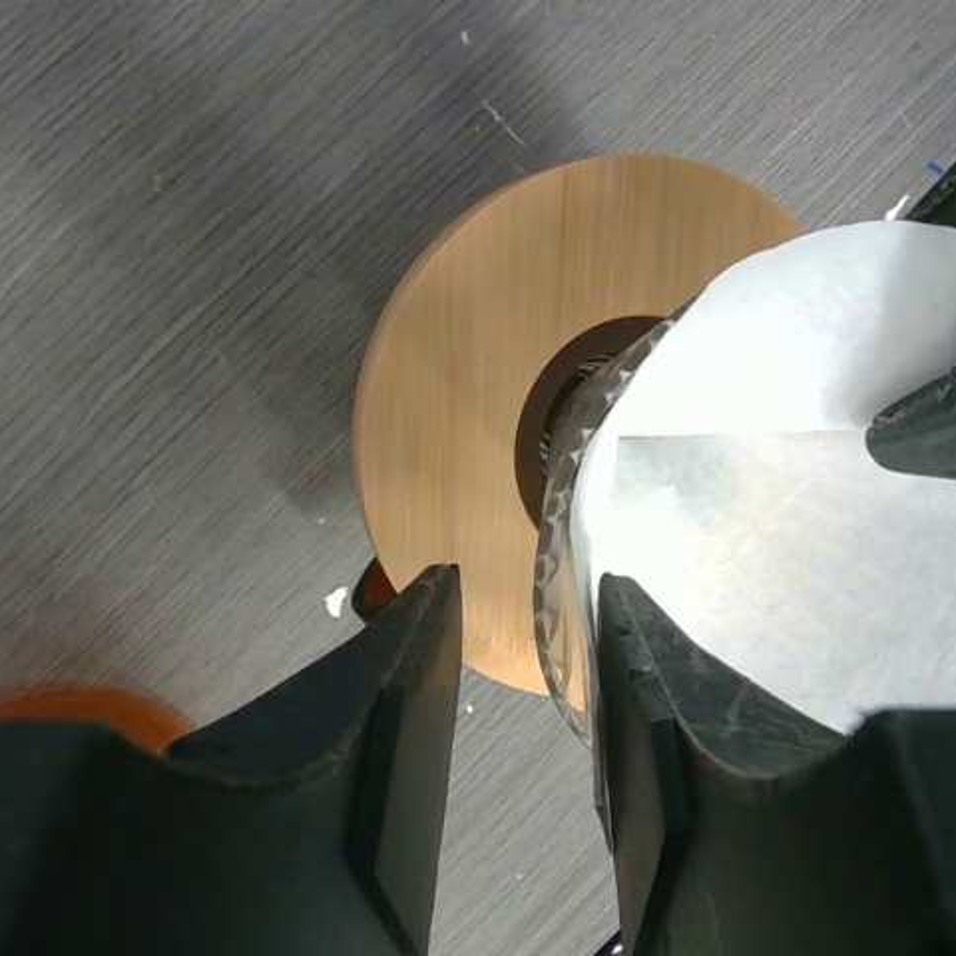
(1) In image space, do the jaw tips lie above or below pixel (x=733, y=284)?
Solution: below
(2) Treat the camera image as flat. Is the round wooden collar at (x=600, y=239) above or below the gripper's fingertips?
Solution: above
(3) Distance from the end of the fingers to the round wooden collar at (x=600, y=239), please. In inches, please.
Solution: ~2.8 inches
